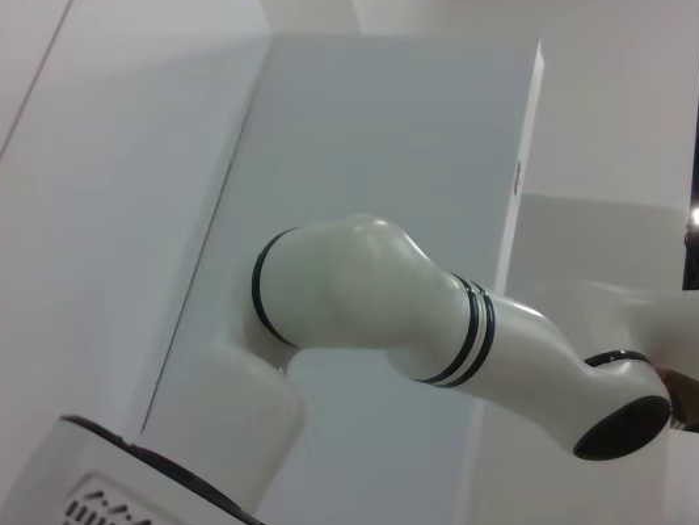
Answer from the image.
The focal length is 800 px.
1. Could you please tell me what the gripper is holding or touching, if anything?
Nothing that can be seen
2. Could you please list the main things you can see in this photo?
White robot arm, pale panels, vented casing
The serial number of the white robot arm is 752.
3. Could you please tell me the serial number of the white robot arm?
The serial number of the white robot arm is 752.
4. Checking: how far is the white panel at pixel x=391, y=135 from my camera right now? Use inches.
about 41.4 inches
5. Estimate, in the real 3D scene, the distance from the spot at x=533, y=30 to the white panel at pixel x=391, y=135. Use inches.
about 59.0 inches
6. Depth of the spot at x=182, y=110 from the viewer? Use inches.
about 37.0 inches
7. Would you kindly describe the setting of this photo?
Indoors, with pale walls or panels
